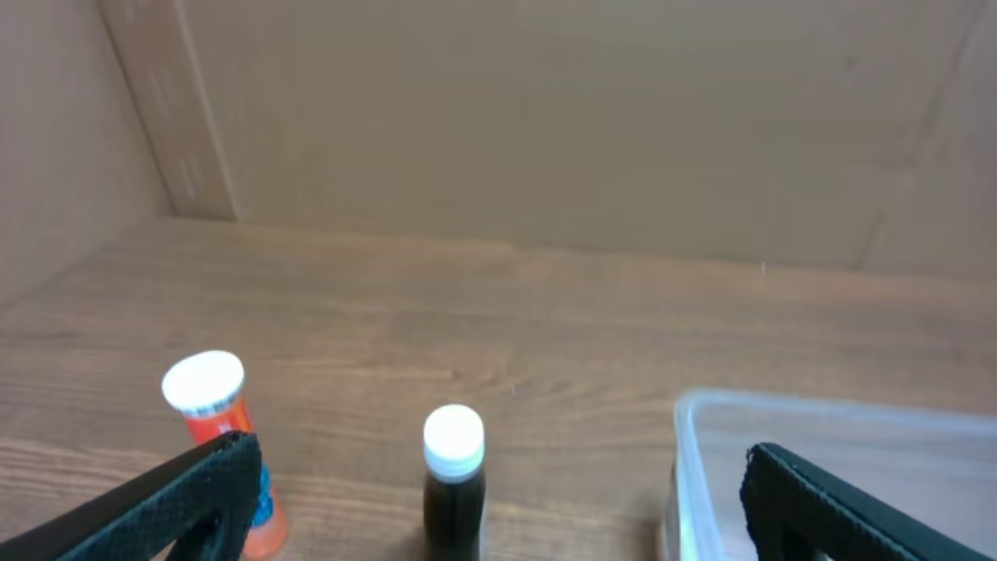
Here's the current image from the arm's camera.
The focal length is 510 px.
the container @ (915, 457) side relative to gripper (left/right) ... Right.
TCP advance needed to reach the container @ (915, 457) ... 151 millimeters.
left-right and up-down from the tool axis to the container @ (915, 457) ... 247 millimeters to the right and 152 millimeters down.
